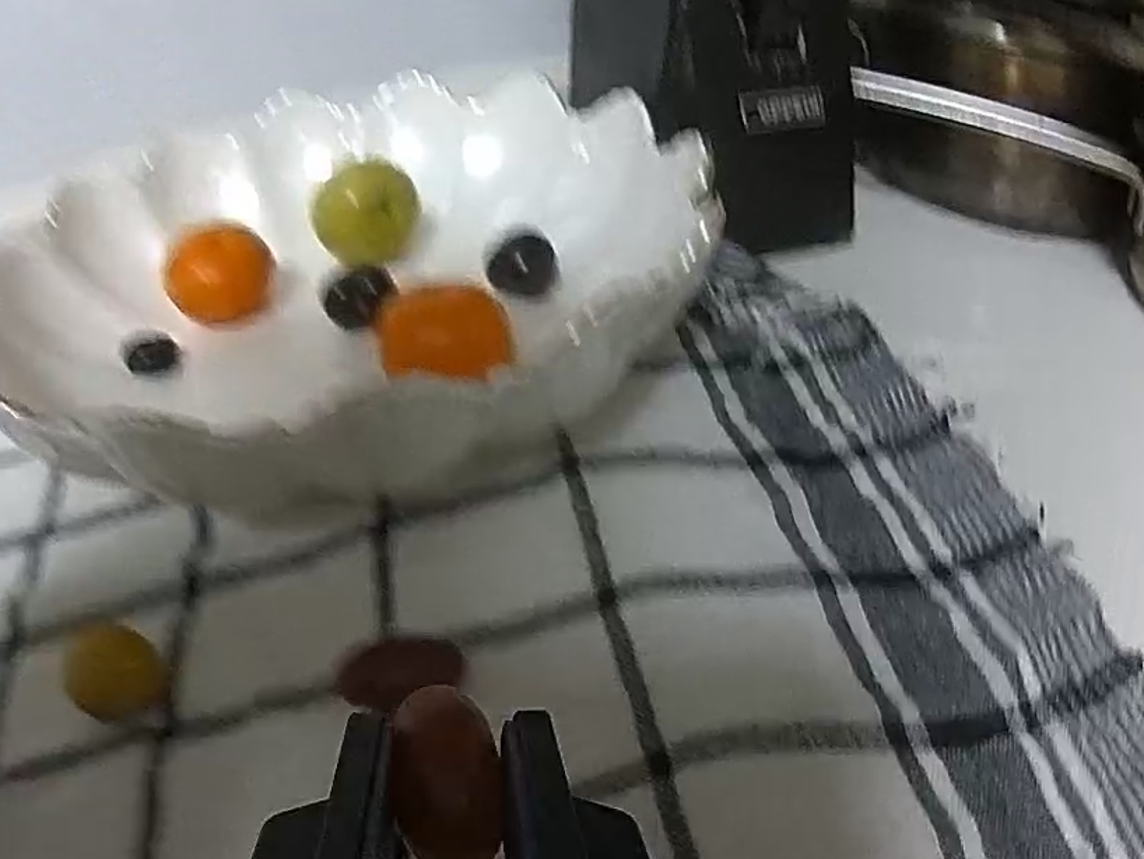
1. Which one is farther, camera-wise: the green fruit at (367, 209) or the white scalloped bowl at (344, 442)?
A. the white scalloped bowl
B. the green fruit
B
2. How wide must the gripper open to fit around the green fruit at (367, 209)?
A. 9 centimetres
B. 5 centimetres
B
